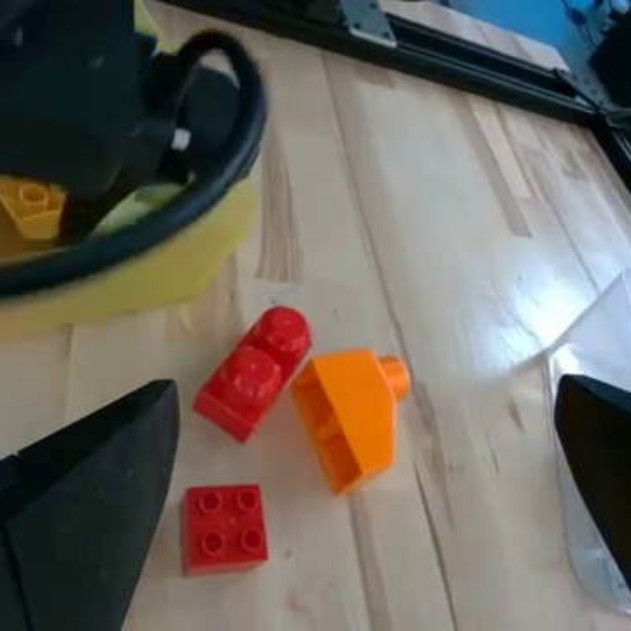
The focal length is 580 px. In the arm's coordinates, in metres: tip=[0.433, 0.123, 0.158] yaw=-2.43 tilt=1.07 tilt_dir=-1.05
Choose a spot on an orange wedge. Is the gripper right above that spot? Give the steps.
Orange wedge: at (349, 418)
Spot straight below the gripper: (221, 603)
Error right in the image ≈ 0.047 m
Error up in the image ≈ 0.079 m
Image right, in the arm's axes = (cos(yaw), sin(yaw)) = (cos(-2.43), sin(-2.43)) = (-0.757, -0.653)
Image up, in the arm's axes = (-sin(yaw), cos(yaw)) = (0.653, -0.757)
Move = error right * image right + error up * image up = 0.047 * (-0.757, -0.653) + 0.079 * (0.653, -0.757) = (0.016, -0.090) m
Target = tip + move = (0.433, 0.123) + (0.016, -0.090) = (0.449, 0.033) m
Distance to move = sqrt(0.016^2 + (-0.090)^2) = 0.091 m
Lined up (within 0.02 m)? 0.091 >= 0.02, so no
